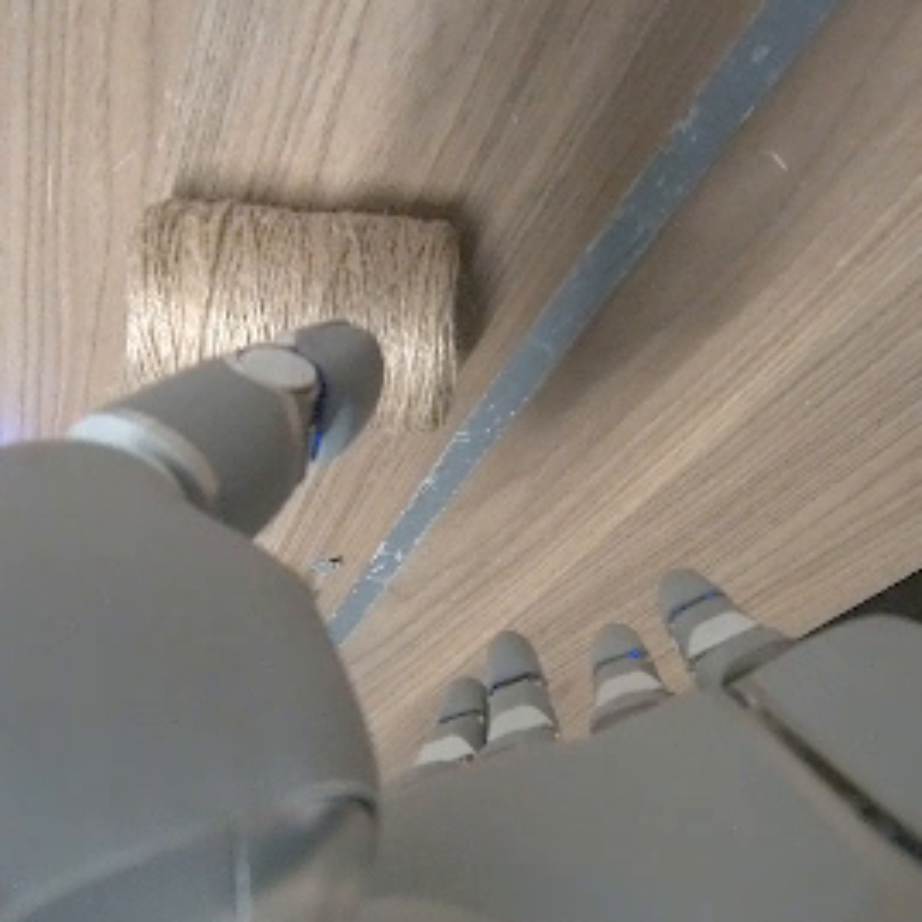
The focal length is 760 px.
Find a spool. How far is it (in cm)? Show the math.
Position in the image: (248, 272)
Opposite edges: (127, 301), (455, 327)
Apparent size = sqrt((455 - 127)^2 + (327 - 301)^2) = 329 px
Real size ≈ 10.5 cm
Distance from the camera = focal length * real size / apparent size = 760 * 10.5 / 329 = 24.3 cm
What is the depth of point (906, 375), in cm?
32.6
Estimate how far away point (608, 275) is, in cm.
29.5
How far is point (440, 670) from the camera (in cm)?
54.3
